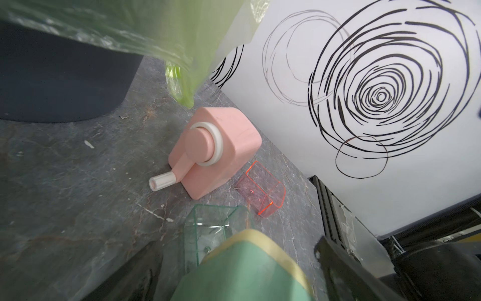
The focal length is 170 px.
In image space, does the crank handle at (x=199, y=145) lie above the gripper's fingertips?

Yes

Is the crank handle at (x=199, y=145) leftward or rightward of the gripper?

Left

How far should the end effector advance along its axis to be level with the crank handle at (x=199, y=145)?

61 millimeters

